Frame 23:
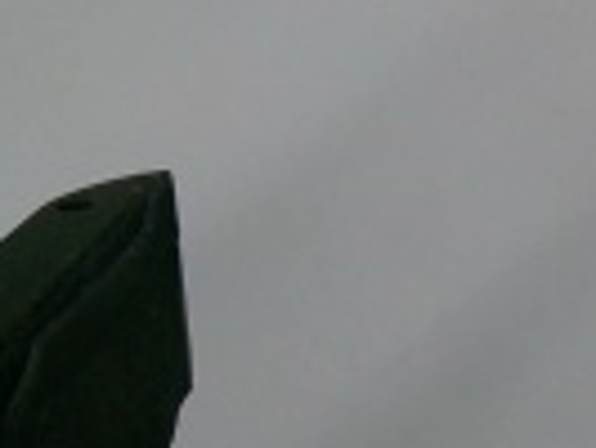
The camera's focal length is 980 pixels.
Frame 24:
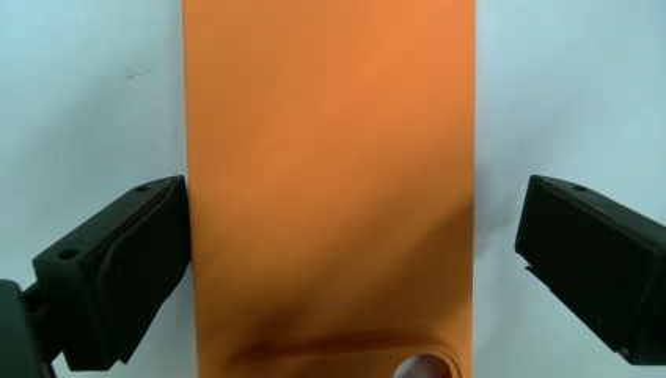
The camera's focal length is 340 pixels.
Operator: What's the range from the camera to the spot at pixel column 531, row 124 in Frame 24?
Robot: Approximately 108 millimeters.
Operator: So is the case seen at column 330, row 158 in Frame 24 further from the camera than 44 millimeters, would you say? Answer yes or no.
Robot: Yes.
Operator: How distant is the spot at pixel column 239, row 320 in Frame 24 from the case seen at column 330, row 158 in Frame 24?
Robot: Approximately 44 millimeters.
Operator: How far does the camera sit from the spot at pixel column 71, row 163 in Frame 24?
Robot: Approximately 91 millimeters.
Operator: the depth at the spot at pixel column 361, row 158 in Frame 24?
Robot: Approximately 81 millimeters.
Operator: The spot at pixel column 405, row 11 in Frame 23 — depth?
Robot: Approximately 265 millimeters.
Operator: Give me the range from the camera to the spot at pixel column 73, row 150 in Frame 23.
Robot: Approximately 247 millimeters.
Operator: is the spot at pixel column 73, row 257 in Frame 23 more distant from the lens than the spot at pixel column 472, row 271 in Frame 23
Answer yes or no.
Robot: No.
